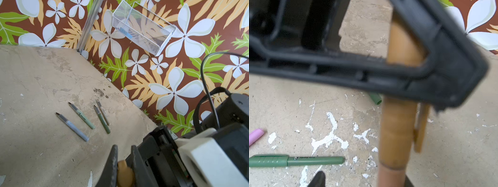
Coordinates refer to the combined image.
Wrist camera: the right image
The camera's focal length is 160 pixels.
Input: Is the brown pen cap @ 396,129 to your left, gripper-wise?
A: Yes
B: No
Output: B
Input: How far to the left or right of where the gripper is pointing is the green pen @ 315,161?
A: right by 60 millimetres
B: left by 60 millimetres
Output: B
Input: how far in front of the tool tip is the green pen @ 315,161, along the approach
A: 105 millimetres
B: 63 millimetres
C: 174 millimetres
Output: A
